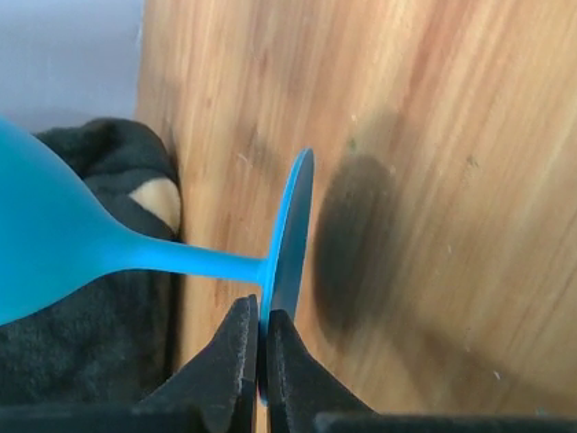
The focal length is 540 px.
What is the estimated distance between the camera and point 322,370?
0.309ft

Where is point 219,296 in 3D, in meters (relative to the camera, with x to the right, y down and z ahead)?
(-0.039, 0.044, 0.294)

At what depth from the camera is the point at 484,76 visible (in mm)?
121

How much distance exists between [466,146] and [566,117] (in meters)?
0.026

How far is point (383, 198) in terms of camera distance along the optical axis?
0.155m

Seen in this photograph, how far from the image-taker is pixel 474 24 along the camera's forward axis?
0.124 meters

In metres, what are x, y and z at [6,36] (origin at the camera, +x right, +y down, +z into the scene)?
(-0.259, -0.165, 0.488)

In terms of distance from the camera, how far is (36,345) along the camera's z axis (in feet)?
1.013

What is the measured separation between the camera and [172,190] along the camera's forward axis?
36.5 centimetres

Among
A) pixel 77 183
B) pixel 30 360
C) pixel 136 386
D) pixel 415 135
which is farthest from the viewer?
pixel 136 386

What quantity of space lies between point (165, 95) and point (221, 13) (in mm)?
145

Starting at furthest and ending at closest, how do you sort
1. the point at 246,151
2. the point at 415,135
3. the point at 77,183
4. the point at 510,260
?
the point at 246,151
the point at 77,183
the point at 415,135
the point at 510,260

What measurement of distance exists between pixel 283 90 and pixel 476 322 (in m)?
0.132

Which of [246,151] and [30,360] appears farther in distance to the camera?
[30,360]

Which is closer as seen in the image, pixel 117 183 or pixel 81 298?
pixel 81 298

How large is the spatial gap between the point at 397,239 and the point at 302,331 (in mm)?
68

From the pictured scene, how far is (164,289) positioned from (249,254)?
12.1 centimetres

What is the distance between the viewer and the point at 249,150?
255 mm

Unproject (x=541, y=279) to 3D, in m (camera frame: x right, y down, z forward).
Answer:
(0.049, 0.012, 0.106)

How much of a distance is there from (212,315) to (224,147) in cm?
9.5

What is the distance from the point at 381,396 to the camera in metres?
0.154

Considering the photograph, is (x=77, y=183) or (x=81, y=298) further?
(x=81, y=298)

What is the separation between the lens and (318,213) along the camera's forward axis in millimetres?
192
